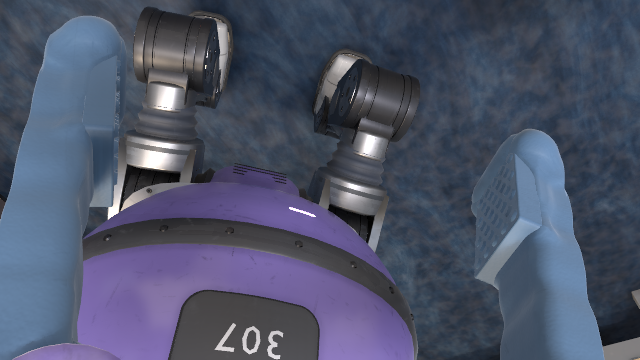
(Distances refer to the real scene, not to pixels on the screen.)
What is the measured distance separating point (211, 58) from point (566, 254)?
0.795m

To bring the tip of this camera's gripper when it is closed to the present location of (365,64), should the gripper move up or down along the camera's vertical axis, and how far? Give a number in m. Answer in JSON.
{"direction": "up", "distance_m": 0.180}

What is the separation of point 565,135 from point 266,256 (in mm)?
1112

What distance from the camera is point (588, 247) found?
1.558 metres

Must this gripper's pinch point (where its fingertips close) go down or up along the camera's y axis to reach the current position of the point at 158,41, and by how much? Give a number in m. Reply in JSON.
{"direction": "up", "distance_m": 0.199}

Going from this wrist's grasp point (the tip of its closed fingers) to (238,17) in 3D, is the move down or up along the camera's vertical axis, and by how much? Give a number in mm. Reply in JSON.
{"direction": "up", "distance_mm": 348}

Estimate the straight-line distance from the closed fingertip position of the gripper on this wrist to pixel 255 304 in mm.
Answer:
300

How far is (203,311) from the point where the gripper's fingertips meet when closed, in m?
0.299

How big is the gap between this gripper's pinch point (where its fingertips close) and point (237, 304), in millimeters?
299

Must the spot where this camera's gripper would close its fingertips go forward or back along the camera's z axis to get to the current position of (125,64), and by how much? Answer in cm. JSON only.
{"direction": "back", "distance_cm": 1.8}

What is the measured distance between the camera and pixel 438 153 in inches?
52.18

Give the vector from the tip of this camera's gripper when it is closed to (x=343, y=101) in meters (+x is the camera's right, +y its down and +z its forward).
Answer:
(0.043, -0.125, 0.742)

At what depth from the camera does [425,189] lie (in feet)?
4.615

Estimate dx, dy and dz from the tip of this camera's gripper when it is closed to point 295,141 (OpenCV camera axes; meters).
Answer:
(-0.065, -0.087, 1.168)

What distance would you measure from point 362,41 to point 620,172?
0.839m

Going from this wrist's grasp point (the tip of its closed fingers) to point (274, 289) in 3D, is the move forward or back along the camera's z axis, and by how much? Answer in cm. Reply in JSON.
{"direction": "forward", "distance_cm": 28.7}

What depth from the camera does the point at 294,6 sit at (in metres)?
1.074

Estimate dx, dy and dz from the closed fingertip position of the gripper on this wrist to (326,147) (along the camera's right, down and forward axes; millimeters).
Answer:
(18, -71, 1180)

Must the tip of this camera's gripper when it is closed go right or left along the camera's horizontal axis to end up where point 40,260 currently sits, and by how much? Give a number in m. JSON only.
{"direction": "left", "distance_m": 0.039}

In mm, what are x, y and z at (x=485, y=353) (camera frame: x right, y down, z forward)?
(665, 697, 1949)
